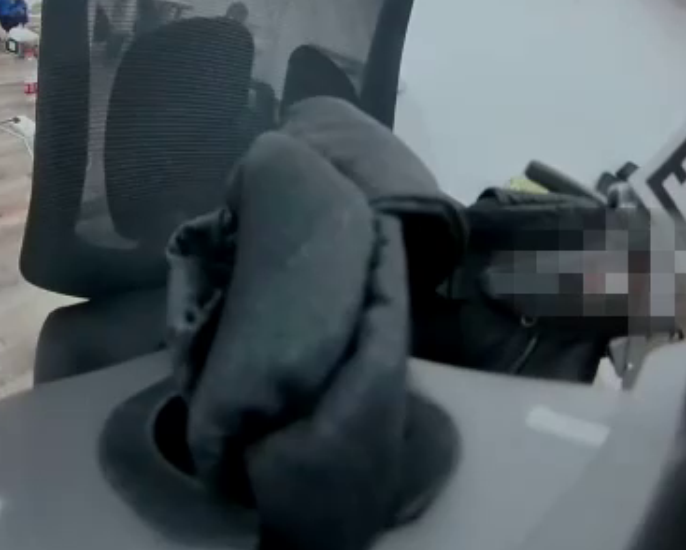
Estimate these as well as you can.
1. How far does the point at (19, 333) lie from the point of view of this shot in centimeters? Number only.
41.3
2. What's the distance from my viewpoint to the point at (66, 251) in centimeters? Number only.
18.1
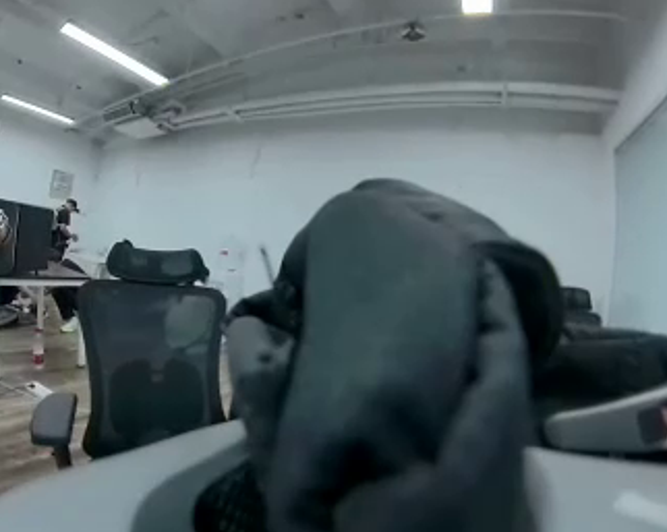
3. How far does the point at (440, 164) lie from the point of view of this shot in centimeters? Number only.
296.4
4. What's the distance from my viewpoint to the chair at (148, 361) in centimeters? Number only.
92.7
